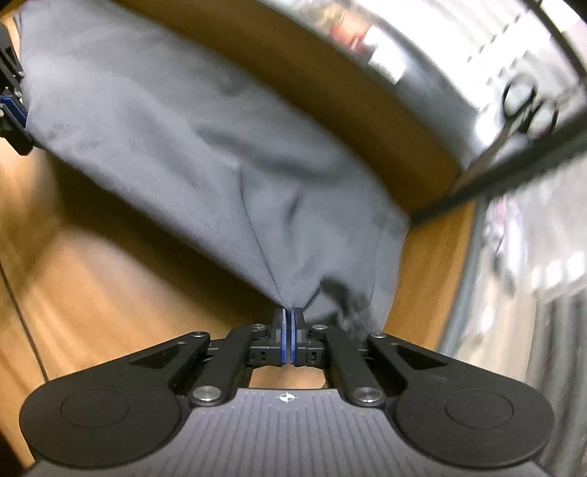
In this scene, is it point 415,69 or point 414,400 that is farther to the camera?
point 415,69

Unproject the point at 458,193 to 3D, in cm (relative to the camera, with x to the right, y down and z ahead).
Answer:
(20.5, -6.9, 27.8)

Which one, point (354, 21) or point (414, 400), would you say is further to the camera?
point (354, 21)

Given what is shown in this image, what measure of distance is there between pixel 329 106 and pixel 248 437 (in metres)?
0.34

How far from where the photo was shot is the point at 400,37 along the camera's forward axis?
22.0 centimetres

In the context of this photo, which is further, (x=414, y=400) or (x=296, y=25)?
(x=296, y=25)

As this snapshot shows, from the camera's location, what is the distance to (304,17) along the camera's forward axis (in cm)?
23.3

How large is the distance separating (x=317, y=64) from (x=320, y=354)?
311 millimetres

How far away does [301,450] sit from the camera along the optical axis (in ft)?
0.13

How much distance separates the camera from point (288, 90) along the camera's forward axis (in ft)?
1.00

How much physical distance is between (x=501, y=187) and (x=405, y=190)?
0.432 ft

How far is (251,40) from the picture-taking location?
0.27 m

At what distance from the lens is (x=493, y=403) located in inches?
1.69

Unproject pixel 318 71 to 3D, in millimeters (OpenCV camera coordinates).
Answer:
(36, -213, 274)

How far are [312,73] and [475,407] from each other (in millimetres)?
341

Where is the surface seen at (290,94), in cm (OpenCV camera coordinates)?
(0.3, -19.9, 30.7)

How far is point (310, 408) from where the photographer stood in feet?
0.17

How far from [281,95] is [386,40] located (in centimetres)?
15.2

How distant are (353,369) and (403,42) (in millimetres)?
327

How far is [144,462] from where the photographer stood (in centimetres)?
3.2

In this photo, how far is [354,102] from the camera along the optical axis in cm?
28.2
